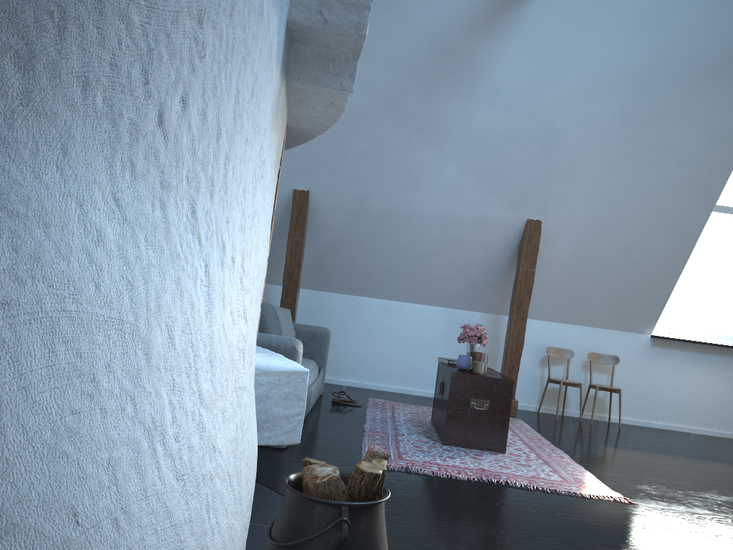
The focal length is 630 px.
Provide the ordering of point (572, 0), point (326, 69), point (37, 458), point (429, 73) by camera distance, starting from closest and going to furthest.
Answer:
point (37, 458) → point (326, 69) → point (572, 0) → point (429, 73)

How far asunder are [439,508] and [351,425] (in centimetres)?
175

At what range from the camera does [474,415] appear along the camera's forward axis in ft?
13.9

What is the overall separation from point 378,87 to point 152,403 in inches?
191

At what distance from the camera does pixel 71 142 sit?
31.9 inches

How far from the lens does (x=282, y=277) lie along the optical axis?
6.69m

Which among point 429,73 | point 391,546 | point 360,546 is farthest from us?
point 429,73

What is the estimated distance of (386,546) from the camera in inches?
72.7

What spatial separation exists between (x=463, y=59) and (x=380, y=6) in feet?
2.58

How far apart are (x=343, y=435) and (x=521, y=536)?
174cm

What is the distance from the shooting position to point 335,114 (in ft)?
5.91

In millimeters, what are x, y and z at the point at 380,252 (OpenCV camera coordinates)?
(140, -226, 6369)

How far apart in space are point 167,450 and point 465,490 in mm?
2605

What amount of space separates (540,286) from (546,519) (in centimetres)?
381

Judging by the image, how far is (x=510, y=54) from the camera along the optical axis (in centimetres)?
507

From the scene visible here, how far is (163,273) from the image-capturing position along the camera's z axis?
36.6 inches

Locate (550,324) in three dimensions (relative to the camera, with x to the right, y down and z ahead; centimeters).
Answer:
(194, 52, 669)

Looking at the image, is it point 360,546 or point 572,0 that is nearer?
point 360,546

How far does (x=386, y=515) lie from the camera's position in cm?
263

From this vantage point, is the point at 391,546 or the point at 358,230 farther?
the point at 358,230

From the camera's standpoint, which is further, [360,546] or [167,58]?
[360,546]

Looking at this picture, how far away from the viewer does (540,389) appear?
6.65m

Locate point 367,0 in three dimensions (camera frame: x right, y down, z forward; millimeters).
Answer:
(3, -640, 1480)
